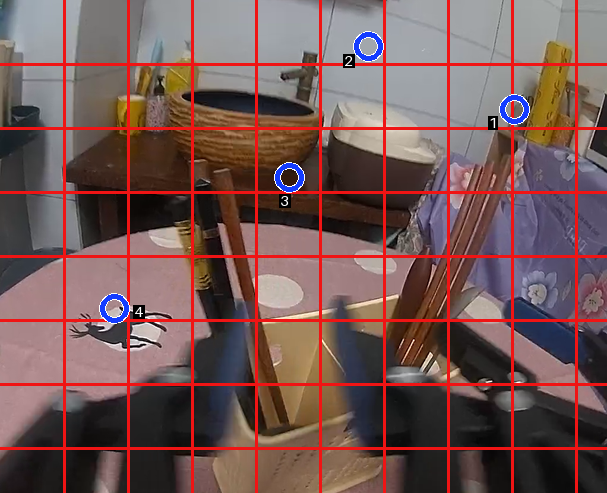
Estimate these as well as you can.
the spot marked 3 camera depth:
32 inches
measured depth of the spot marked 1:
45 inches
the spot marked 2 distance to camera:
40 inches
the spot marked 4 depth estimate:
15 inches
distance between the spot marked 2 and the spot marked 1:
24 inches
